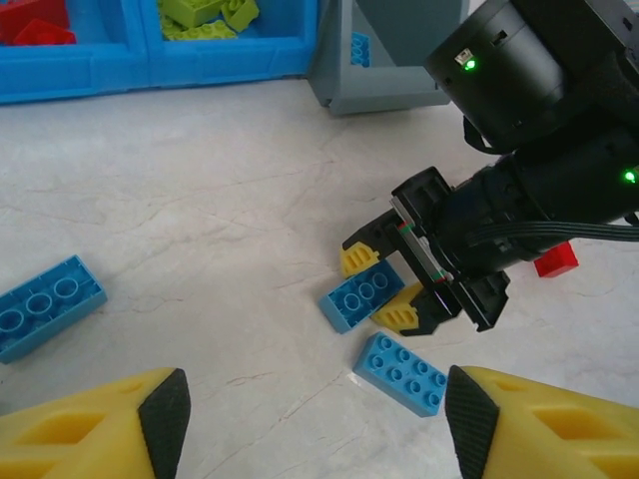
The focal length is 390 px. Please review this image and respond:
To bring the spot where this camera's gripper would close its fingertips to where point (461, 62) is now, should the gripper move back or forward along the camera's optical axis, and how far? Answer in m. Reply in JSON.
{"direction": "forward", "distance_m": 0.080}

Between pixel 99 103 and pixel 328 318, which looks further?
pixel 99 103

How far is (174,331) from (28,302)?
0.086 meters

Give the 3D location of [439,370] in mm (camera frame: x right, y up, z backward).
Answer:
(94, -97, -292)

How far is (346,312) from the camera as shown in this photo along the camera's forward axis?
29.3 cm

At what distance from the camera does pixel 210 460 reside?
0.779 ft

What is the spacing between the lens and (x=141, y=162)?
1.043ft

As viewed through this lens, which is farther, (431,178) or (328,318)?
(328,318)

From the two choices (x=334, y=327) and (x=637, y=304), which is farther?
(x=637, y=304)

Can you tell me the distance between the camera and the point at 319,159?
1.240 ft

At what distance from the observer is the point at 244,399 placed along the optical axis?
10.21 inches

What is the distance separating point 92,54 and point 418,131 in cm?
32.3

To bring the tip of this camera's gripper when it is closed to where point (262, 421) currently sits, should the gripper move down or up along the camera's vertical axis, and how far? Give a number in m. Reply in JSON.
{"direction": "down", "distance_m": 0.084}

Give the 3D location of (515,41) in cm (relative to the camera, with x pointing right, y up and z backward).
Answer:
(8.4, 8.3, -16.1)

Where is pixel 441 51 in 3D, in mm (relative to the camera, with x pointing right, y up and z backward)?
(58, 85, -175)

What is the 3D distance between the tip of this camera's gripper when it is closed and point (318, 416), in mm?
196

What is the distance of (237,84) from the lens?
0.391 meters

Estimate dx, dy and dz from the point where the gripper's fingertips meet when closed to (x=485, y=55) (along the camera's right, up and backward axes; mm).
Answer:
(73, 115, -74)

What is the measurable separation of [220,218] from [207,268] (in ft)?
0.151

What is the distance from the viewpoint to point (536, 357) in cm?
34.8

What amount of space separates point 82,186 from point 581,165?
31.8cm

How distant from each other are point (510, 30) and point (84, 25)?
373 millimetres

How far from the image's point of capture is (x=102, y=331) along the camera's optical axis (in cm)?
25.2

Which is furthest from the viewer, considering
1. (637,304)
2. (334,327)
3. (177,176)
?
(637,304)

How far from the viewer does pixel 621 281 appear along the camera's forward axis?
0.431 metres

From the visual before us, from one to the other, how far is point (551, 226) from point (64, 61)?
0.329m

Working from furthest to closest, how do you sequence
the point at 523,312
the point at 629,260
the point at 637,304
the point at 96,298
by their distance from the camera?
the point at 629,260 → the point at 637,304 → the point at 523,312 → the point at 96,298
